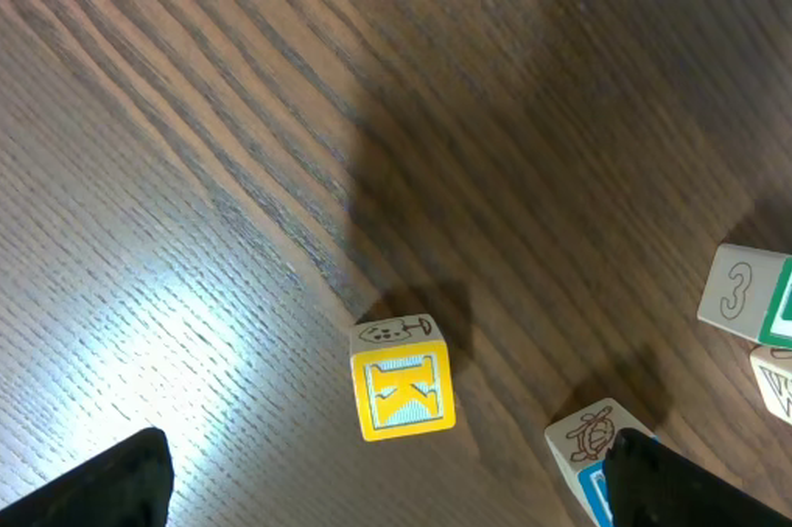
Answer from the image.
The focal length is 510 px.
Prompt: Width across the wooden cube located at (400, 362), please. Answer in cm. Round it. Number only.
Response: 3

